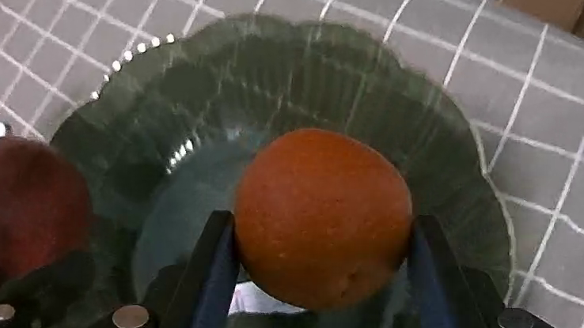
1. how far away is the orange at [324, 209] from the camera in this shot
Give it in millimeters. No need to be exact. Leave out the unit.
103
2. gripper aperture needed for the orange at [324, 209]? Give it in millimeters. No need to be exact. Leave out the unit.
41
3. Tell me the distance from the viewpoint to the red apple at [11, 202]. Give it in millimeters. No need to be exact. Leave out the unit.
144
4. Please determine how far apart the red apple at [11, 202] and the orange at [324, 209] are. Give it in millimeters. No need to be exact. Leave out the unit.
117
